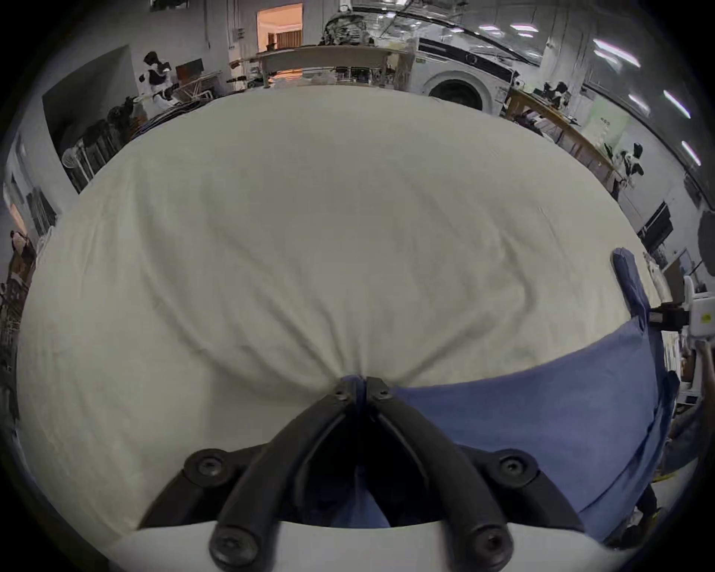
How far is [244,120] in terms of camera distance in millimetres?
259
